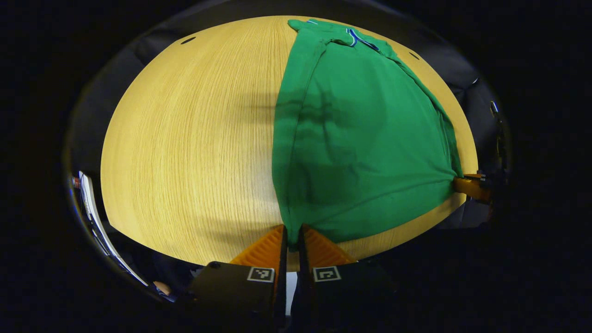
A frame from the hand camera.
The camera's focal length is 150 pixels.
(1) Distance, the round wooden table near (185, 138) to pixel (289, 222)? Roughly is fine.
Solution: 6 inches
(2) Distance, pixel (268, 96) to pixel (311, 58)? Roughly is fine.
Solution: 4 inches
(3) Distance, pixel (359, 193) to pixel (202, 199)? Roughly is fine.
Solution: 7 inches
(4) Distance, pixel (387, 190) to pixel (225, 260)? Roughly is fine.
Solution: 8 inches
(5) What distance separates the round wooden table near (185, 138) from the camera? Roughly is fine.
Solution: 6 inches
